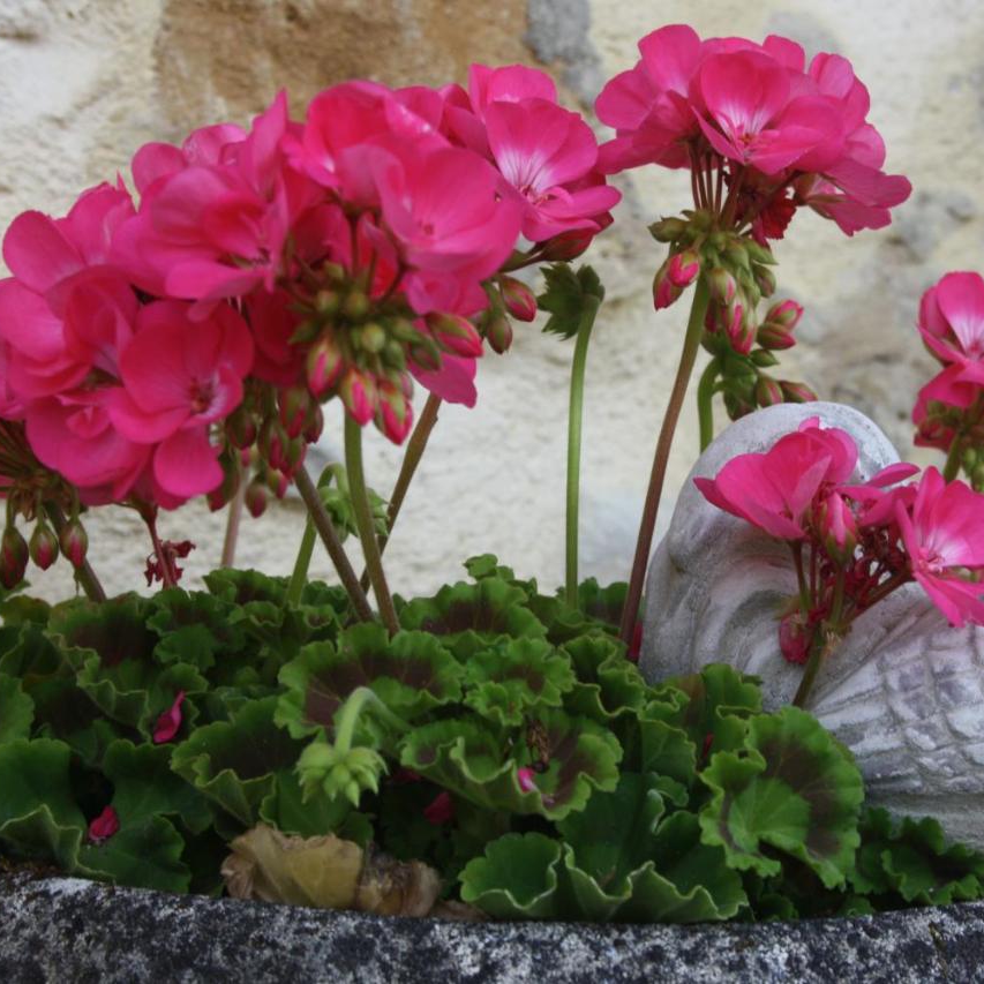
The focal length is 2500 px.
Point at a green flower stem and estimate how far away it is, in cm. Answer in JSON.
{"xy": [663, 459], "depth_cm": 93.8}
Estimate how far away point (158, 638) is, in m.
0.898
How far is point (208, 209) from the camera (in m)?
0.717
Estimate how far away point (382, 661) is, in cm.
80.6
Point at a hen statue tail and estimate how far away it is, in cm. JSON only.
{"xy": [737, 561], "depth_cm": 90.3}
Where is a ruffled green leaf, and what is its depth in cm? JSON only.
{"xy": [501, 761], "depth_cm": 78.1}
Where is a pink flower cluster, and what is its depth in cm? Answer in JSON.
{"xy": [755, 127], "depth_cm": 85.4}
